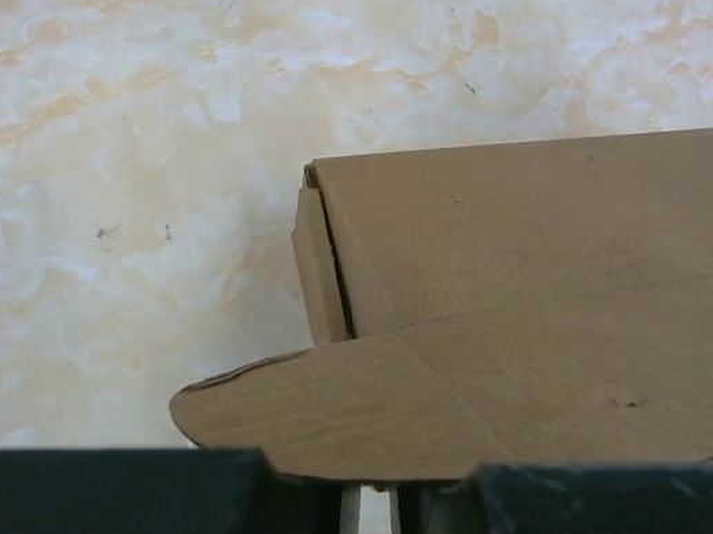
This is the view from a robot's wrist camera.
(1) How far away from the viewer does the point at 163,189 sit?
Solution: 21.2 cm
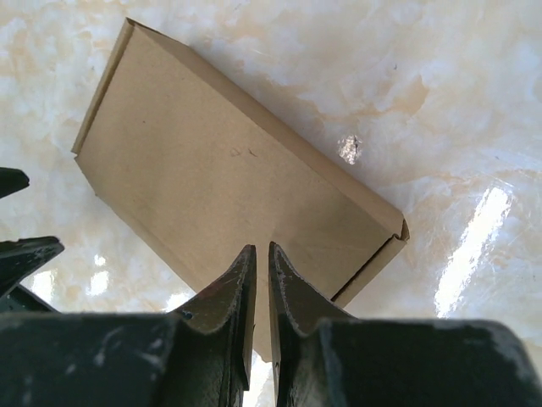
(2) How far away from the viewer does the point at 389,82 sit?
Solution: 18.3 cm
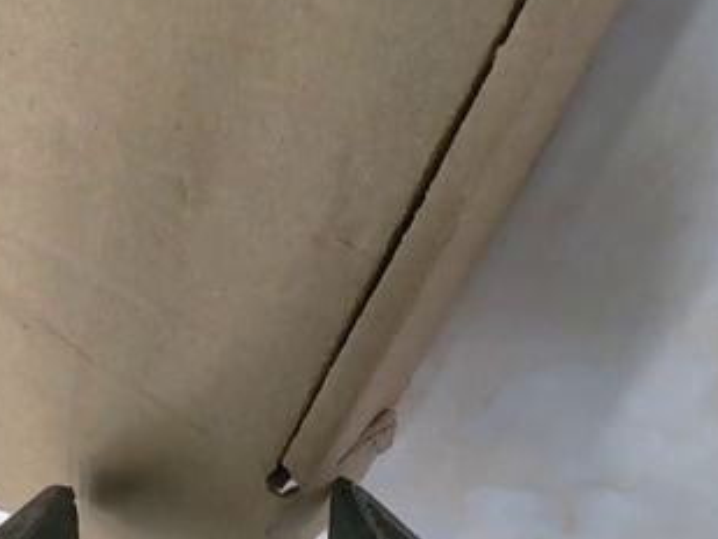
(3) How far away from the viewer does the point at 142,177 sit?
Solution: 12.1 cm
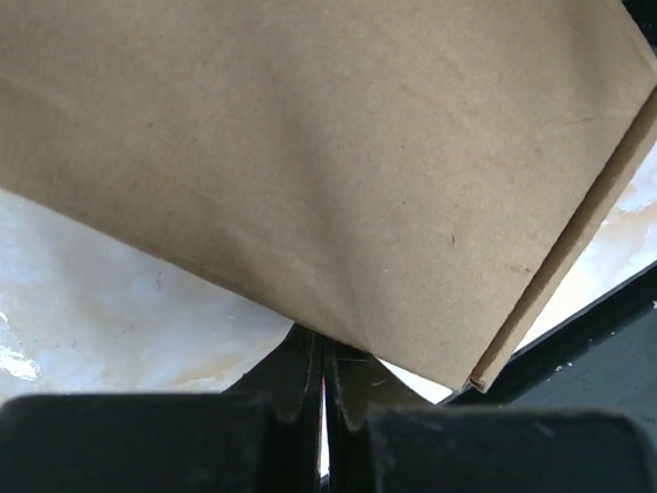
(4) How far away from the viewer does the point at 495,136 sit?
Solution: 9.7 cm
